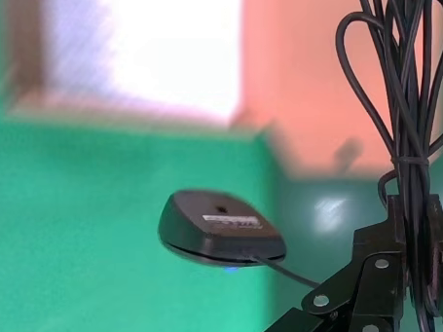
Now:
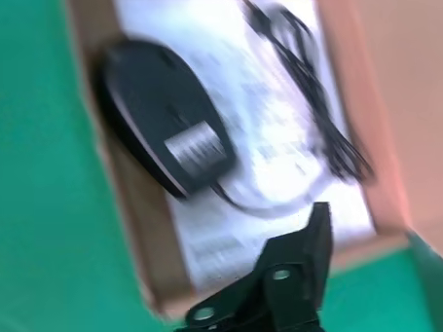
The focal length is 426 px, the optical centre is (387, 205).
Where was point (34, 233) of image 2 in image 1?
out of view
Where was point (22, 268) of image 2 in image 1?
out of view
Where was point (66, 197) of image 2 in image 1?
out of view
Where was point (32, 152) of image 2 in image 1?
out of view
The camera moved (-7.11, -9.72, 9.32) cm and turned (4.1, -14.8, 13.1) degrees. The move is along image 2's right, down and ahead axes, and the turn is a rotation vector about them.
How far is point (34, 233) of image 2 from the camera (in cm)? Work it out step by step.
Match in image 1: out of view, so can't triangulate
Depth by eye ~ 24.2 cm
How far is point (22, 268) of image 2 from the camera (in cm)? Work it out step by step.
Match in image 1: out of view, so can't triangulate
Depth by eye ~ 23.8 cm
